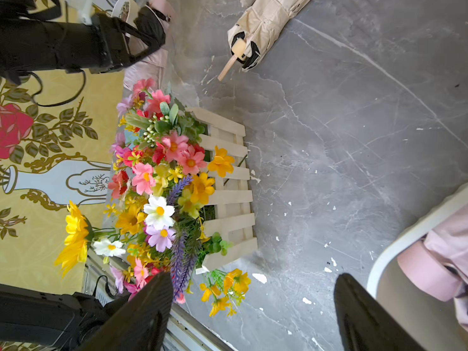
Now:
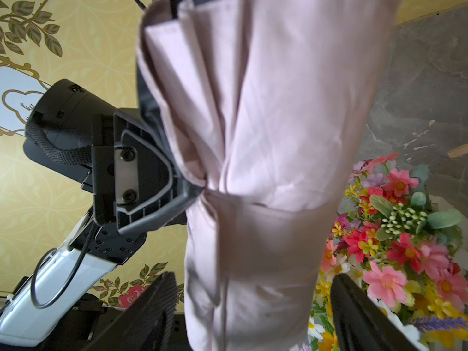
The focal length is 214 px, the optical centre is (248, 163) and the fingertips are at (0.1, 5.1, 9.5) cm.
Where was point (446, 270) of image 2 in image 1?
[185, 151]
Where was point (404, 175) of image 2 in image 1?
[159, 94]
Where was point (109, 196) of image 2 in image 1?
out of view
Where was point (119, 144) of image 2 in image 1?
out of view
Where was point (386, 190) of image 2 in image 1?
[149, 110]
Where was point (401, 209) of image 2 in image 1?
[155, 120]
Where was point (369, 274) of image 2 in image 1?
[135, 178]
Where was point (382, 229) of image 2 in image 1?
[145, 141]
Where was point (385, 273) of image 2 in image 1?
[142, 171]
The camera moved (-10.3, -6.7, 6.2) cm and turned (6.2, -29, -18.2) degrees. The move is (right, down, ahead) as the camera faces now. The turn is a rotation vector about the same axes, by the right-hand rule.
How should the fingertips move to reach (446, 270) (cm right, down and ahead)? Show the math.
Same point in image 1: (185, 151)
Lens distortion: small
Without the rotation = (185, 151) rotated by (-6.2, 29, 18.2) degrees = (297, 173)
Parallax in x = 297 - 446 = -149 px
Pixels from centre = 297 - 248 = 49 px
Depth = (focal length * move right - pixels from centre * move ahead) / parallax = (214 * (-10.3) - 49 * 6.2) / (-149) = (-2204.2 - 303.8) / (-149) = -2508 / (-149) = 16.8 cm
Right of the camera ~ 15.6 cm
Down from the camera ~ 7.9 cm
From the fingertips = (right, down, depth) - fingertips = (15.6, 7.9, 16.8) - (0.1, 5.1, 9.5) = (15.5, 2.8, 7.3) cm
If I closed now, would that point be between the fingertips? no
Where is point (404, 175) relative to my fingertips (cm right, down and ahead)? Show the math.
Same point in image 1: (159, 94)
Lens distortion: small
Without the rotation = (159, 94) rotated by (-6.2, 29, 18.2) degrees = (291, 116)
Parallax in x = 291 - 404 = -113 px
Pixels from centre = 291 - 248 = 43 px
Depth = (focal length * move right - pixels from centre * move ahead) / parallax = (214 * (-10.3) - 43 * 6.2) / (-113) = (-2204.2 - 266.6) / (-113) = -2470.8 / (-113) = 21.9 cm
Right of the camera = (x - centre x) * depth / focal length = (404 - 248) * 21.9 / 214 = 16.0 cm
Down from the camera = (y - centre y) * depth / focal length = (175 - 163) * 21.9 / 214 = 1.2 cm
From the fingertips = (right, down, depth) - fingertips = (16.0, 1.2, 21.9) - (0.1, 5.1, 9.5) = (15.9, -3.9, 12.4) cm
If I closed now, would that point be between the fingertips? no
